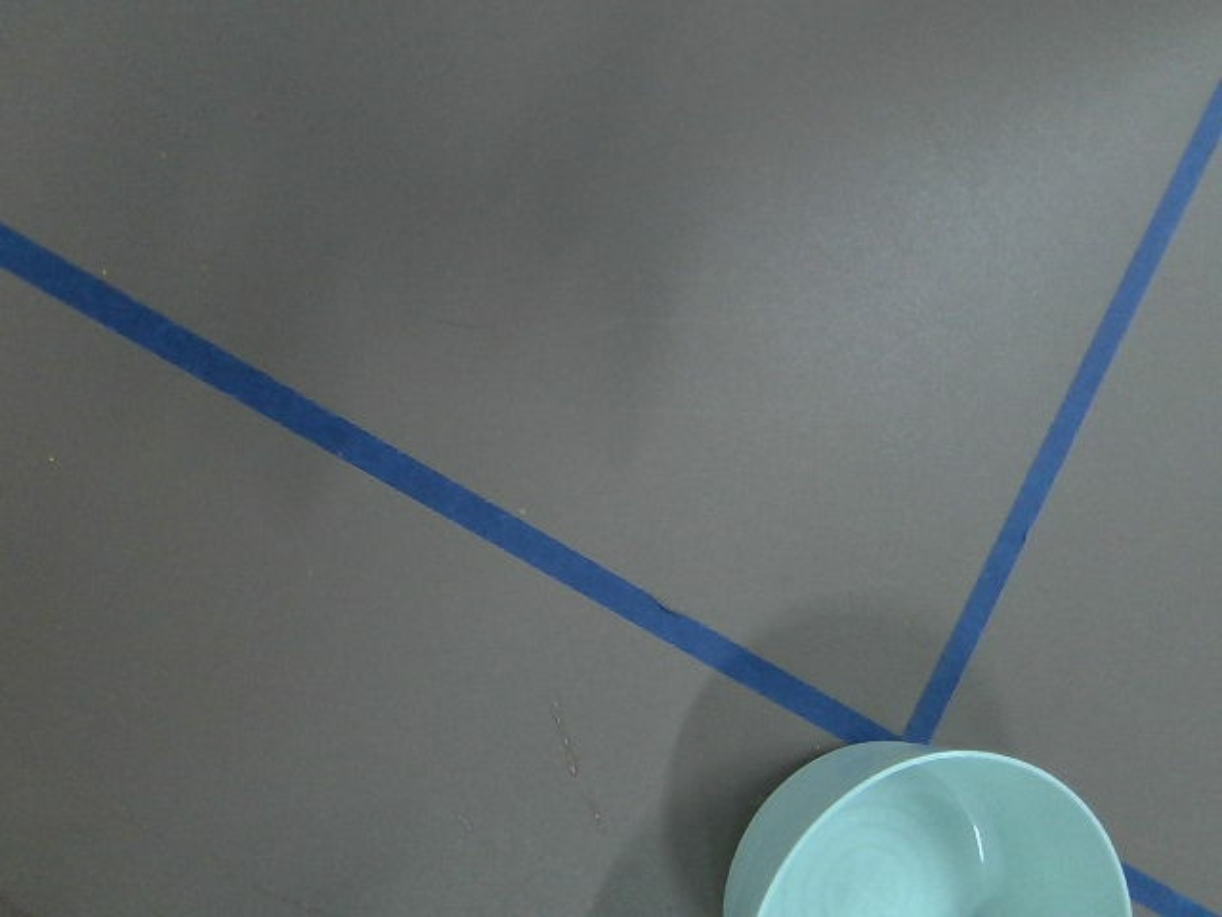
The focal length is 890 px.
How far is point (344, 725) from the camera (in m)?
0.25
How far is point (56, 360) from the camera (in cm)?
23.5
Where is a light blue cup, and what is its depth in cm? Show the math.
Position in the image: (884, 830)
Opposite edges: (747, 829), (1102, 829)
Size in pixels = 1102 - 747 = 355 px
True size ≈ 10.0 cm
Depth = focal length × true size / size in pixels = 890 × 10.0 / 355 = 25.1 cm
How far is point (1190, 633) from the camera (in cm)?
30.9
